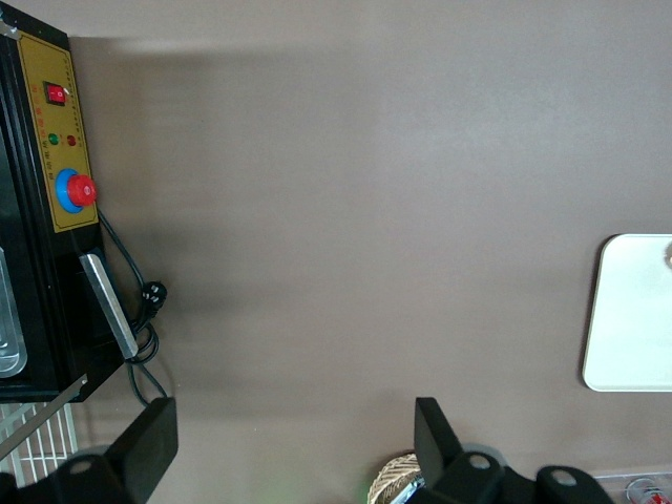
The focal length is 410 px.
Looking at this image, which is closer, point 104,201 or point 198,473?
point 104,201

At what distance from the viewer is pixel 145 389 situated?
664mm

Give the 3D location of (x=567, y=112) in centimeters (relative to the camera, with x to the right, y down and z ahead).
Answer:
(32.1, -20.3, 56.7)

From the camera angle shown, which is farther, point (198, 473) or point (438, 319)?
point (198, 473)

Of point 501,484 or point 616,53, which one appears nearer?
point 501,484

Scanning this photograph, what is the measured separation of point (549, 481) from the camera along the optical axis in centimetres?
8.9

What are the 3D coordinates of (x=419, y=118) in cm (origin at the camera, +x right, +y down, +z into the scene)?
(11.3, -19.5, 56.9)

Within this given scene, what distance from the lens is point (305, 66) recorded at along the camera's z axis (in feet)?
1.818

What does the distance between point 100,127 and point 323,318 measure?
423mm

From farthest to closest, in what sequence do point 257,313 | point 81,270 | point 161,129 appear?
point 257,313 > point 161,129 > point 81,270

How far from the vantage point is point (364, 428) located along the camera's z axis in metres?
0.682

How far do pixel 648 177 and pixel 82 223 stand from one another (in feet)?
2.607

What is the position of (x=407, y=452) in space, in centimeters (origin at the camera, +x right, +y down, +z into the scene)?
(11.8, 33.2, 69.3)

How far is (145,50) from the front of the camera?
1.805ft

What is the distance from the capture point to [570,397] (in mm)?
672

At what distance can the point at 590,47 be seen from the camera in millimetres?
549

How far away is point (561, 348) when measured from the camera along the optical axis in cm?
65.2

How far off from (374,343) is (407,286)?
0.109 m

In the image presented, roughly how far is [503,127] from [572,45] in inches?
5.39

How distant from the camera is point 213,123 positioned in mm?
571

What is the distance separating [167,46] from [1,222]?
318 millimetres

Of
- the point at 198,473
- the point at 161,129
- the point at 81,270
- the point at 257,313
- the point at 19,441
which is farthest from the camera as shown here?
the point at 198,473

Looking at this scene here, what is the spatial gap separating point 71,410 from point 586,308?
85.4cm
